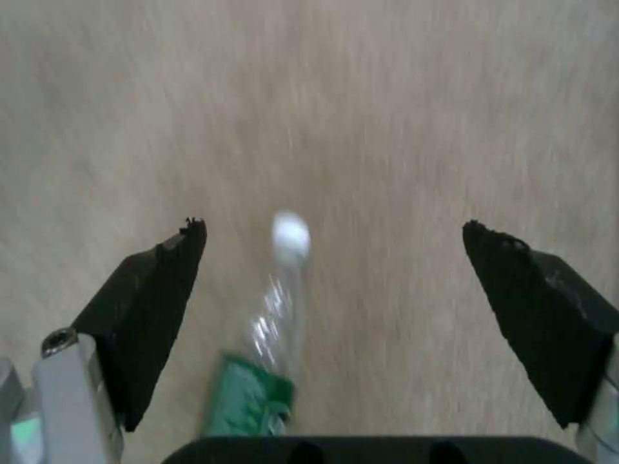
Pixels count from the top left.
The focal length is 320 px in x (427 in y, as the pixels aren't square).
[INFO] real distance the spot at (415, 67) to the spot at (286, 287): 21.6 centimetres
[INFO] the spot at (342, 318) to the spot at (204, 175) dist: 15.4 centimetres
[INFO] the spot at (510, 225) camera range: 29.7 centimetres
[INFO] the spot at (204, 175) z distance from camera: 28.0 centimetres
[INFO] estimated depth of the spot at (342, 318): 26.6 centimetres
